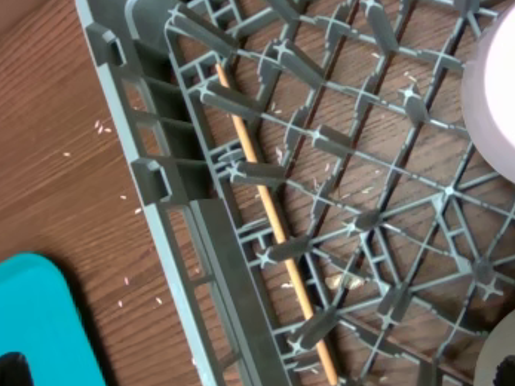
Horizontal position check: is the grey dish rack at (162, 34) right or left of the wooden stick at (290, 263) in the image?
left
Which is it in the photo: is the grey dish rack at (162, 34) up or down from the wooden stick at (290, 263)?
up
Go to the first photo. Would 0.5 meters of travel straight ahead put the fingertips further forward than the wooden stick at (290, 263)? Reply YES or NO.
YES
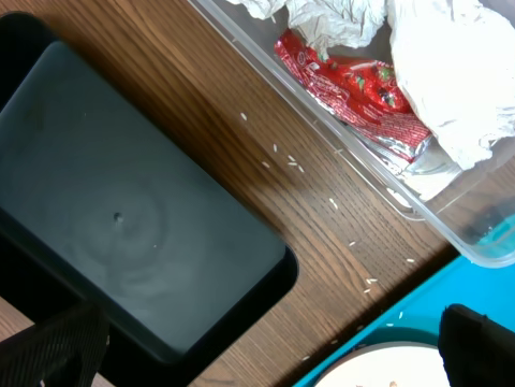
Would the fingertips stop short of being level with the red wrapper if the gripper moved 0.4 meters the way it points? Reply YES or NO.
NO
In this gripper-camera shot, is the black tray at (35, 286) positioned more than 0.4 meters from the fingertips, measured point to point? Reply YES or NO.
NO
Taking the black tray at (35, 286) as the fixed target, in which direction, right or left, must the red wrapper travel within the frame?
left
